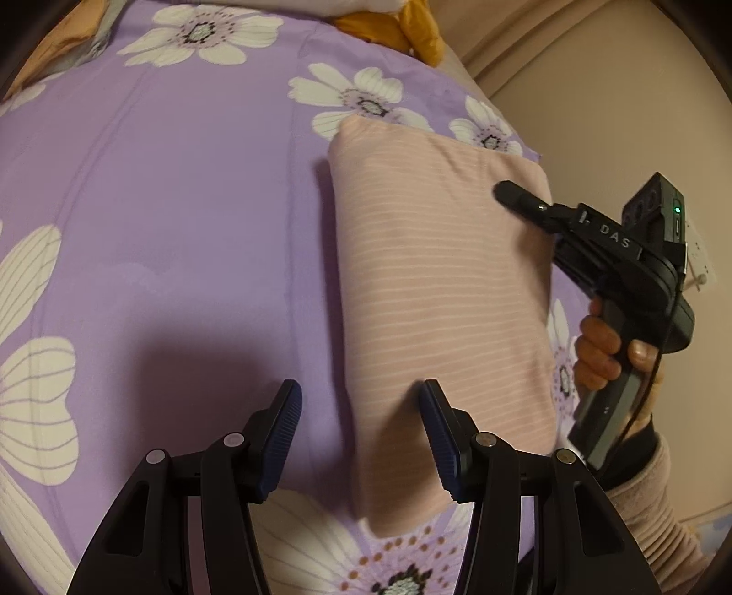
> Give me the direct distance from the spot at pixel (x=226, y=500) to the spot at pixel (x=511, y=454). I need it in inches. Number only.
3.0
> Where along the depth axis is the spot at pixel (x=321, y=518), counting from the camera (inches)? Number only.
4.5
> need distance the spot at pixel (x=321, y=518) to the spot at pixel (x=266, y=92)
I need it in inches. Number only.
14.5
> How much more depth does the spot at pixel (x=367, y=245) have than the spot at pixel (x=226, y=500) (inches)? Number only.
3.6
> Find which of the spot at pixel (x=511, y=454) and the spot at pixel (x=252, y=397) lies farther from the camera.
spot at pixel (x=252, y=397)
> Can you tell if the spot at pixel (x=552, y=142) is closer to the camera than the spot at pixel (x=266, y=92)? True or false?
false
